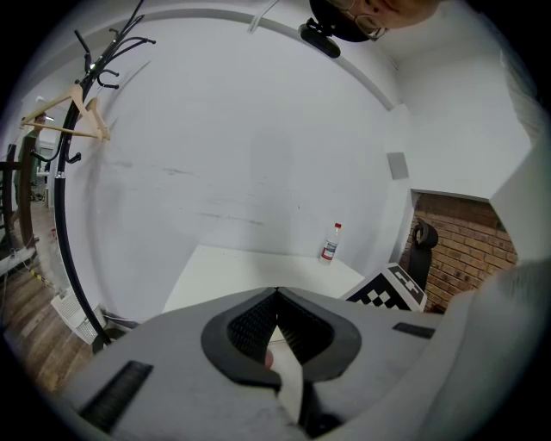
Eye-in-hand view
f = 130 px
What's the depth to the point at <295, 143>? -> about 0.591 metres
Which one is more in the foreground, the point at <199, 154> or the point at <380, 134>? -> the point at <199, 154>
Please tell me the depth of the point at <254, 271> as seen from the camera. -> about 0.463 metres
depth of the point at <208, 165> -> about 0.494 metres
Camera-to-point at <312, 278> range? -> about 0.516 metres
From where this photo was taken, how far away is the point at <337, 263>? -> about 0.748 metres
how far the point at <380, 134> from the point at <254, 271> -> about 1.344 metres
